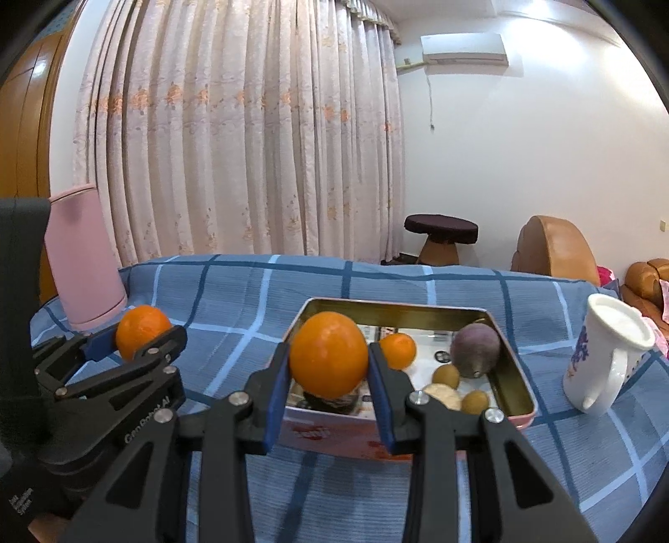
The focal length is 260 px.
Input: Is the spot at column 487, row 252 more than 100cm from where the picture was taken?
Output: Yes.
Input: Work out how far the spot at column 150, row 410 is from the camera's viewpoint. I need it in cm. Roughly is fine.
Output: Close to 8cm.
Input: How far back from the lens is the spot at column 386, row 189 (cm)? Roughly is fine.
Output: Approximately 213cm.
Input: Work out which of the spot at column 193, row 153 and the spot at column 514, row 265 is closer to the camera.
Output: The spot at column 193, row 153 sits closer.
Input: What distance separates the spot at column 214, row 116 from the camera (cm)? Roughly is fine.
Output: About 95cm from the camera.
